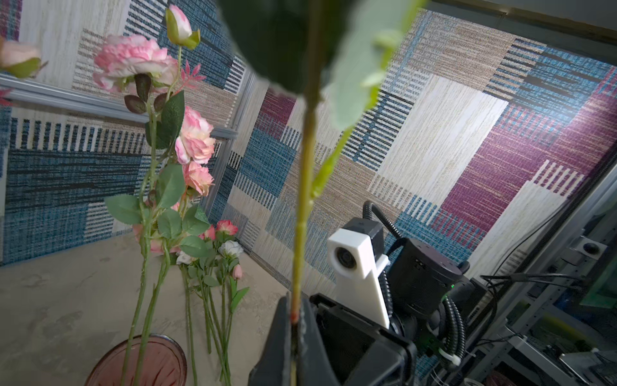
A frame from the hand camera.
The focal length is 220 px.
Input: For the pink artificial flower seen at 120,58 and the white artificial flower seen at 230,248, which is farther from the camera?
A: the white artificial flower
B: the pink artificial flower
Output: A
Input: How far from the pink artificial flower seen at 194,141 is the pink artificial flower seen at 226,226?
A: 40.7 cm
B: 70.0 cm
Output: B
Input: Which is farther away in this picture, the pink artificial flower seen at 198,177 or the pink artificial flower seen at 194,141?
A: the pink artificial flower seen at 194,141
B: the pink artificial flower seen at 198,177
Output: B
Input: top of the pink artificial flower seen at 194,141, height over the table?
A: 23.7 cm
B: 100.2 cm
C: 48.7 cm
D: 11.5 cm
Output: C
